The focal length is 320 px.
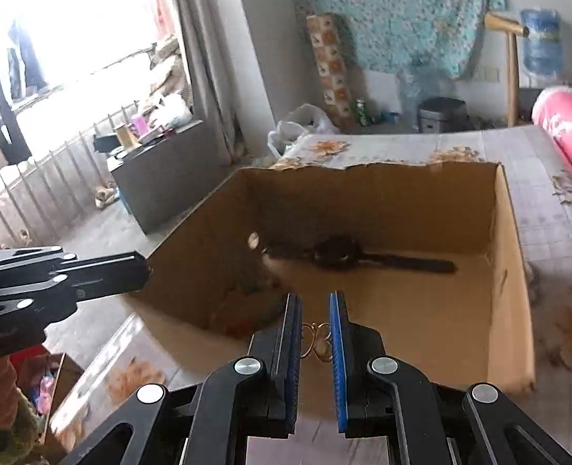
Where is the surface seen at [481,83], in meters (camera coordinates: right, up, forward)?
(1.192, 0.936, 1.568)

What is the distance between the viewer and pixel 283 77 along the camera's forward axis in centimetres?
188.3

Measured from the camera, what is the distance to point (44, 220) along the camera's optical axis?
6.493ft

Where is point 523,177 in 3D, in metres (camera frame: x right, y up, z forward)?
(0.358, 0.083, 0.386)

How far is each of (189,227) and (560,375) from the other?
0.382 meters

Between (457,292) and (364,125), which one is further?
(364,125)

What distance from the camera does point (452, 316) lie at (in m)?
0.264

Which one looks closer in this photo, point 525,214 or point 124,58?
point 525,214

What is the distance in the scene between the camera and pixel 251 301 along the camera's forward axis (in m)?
0.360

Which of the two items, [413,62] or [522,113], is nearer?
[522,113]

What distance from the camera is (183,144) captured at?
5.261 feet

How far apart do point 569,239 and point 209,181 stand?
5.652ft

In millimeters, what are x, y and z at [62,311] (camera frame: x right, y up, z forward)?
(-115, -40, 132)

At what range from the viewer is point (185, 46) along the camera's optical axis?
1632 mm

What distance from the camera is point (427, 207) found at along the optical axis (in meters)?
0.308

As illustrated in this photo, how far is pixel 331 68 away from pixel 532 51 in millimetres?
1250

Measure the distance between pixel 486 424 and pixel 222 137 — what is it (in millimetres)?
2059

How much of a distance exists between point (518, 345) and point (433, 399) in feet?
0.362

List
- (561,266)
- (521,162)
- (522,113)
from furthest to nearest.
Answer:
(522,113) > (521,162) > (561,266)

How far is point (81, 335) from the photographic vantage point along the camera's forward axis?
1.209 m

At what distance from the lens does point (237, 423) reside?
0.064 meters

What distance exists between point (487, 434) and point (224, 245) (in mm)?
357

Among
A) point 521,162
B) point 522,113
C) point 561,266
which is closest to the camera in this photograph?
point 561,266
